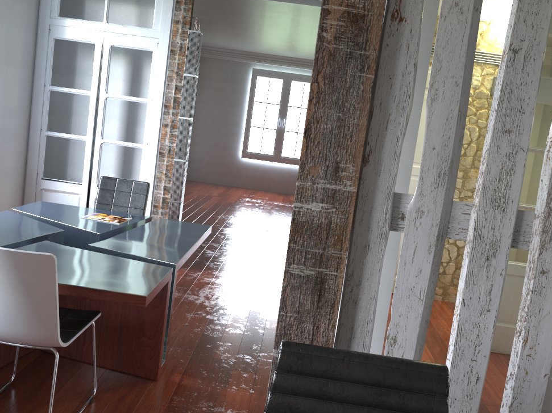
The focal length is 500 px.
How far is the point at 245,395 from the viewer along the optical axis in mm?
2938

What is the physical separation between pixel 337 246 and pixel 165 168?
3.51 metres

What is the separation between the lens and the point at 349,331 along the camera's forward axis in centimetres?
158

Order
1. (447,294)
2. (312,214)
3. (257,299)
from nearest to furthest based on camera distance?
(312,214), (257,299), (447,294)

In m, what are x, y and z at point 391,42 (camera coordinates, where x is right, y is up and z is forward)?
(0.34, 0.48, 1.44)

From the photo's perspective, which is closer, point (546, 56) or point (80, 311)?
point (80, 311)

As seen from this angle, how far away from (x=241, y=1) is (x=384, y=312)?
530 centimetres

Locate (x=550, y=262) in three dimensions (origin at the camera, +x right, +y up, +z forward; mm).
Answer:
(820, -168, 1514)

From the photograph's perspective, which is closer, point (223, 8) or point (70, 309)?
point (70, 309)

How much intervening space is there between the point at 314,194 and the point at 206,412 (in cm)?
174

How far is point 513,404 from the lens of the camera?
1.59 metres

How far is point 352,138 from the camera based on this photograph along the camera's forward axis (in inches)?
57.0

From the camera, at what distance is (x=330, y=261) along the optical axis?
1507mm

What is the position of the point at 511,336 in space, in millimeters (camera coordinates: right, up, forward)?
(1840, -1018, 3996)

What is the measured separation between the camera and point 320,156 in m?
1.46

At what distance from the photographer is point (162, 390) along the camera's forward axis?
2.87 m

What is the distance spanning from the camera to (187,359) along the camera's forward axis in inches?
128

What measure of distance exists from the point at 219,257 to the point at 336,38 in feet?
14.5

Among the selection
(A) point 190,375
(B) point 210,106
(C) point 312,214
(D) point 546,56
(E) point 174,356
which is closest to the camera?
(C) point 312,214

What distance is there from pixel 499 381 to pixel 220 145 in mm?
8613

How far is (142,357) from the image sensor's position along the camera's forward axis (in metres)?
2.95

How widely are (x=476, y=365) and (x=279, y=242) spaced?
202 inches

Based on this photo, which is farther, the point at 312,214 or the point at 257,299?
the point at 257,299
